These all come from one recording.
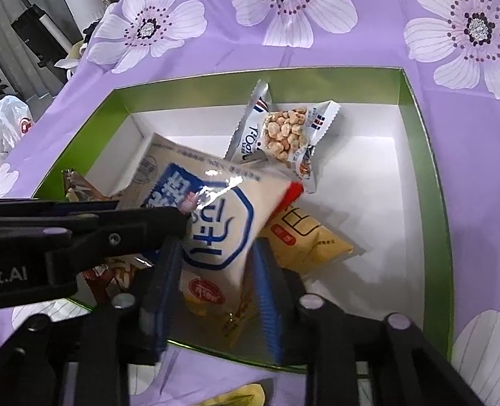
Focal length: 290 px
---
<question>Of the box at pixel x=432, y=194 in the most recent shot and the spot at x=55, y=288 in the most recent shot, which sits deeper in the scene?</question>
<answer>The box at pixel x=432, y=194 in the most recent shot.</answer>
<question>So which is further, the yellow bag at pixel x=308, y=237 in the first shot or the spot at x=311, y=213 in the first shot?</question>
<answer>The spot at x=311, y=213 in the first shot.</answer>
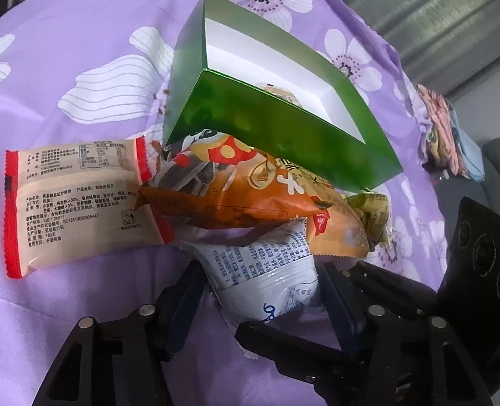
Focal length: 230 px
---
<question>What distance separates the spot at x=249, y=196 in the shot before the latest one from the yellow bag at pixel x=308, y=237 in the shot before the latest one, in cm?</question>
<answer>4.4 cm.</answer>
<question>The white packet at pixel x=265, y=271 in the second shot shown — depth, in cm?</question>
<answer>9.6 cm.</answer>
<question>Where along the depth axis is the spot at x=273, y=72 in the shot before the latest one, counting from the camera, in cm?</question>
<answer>21.2 cm.</answer>
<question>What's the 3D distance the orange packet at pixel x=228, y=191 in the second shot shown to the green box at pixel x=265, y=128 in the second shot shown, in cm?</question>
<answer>6.1 cm.</answer>
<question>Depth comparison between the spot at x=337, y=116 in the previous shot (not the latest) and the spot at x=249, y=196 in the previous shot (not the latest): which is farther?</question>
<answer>The spot at x=337, y=116 in the previous shot (not the latest).</answer>
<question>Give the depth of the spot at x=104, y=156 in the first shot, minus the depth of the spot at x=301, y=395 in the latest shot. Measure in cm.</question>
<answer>14.8 cm.</answer>
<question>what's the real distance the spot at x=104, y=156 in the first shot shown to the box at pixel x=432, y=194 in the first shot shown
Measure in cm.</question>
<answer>27.0 cm.</answer>
